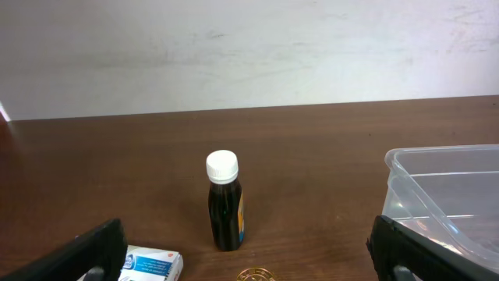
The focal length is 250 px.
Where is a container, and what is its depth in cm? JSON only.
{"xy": [442, 195], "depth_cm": 29.7}
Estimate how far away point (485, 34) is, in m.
0.57
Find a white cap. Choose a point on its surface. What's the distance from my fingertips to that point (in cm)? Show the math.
Where the fingertips would meet: at (247, 230), depth: about 9.5 cm
White cap: at (222, 168), depth: about 23.6 cm
Forward = object depth - fingertip depth = 23.6 - 9.5 = 14.1 cm
Right of the fingertips: about -2.5 cm
Down from the fingertips: about -0.8 cm
Total distance = sqrt(forward^2 + right^2 + down^2) = sqrt(14.1^2 + (-2.5)^2 + (-0.8)^2) = 14.3 cm
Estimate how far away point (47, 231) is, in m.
0.31
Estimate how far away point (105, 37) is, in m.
0.52
